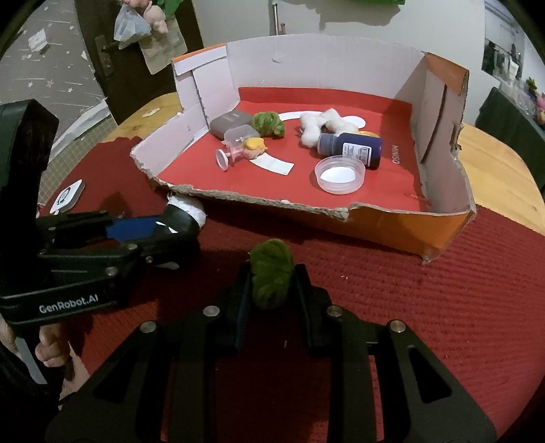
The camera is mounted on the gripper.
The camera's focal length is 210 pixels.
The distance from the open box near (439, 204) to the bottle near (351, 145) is 9.1 cm.
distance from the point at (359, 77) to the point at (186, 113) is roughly 22.2 cm
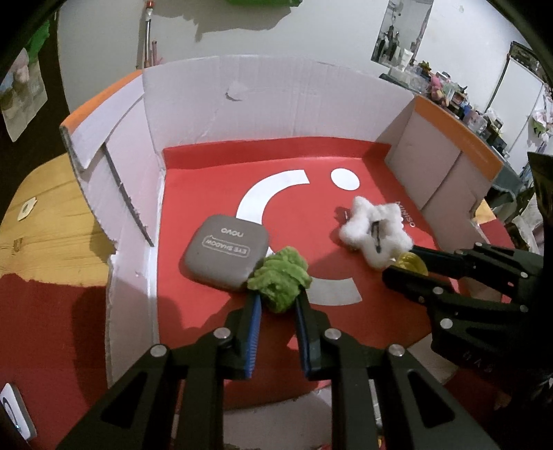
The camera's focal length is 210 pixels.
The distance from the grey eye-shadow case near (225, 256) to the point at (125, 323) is 7.0 cm.
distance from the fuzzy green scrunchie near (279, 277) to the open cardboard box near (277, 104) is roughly 14.6 cm
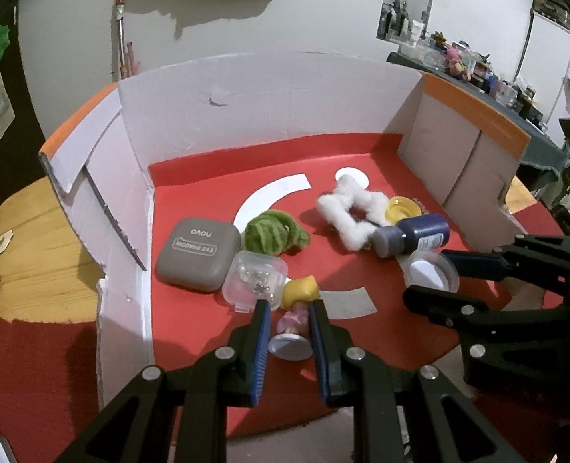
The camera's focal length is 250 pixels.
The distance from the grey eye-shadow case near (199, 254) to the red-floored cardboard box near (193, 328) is 4.4 cm.
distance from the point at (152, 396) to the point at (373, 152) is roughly 26.9 cm
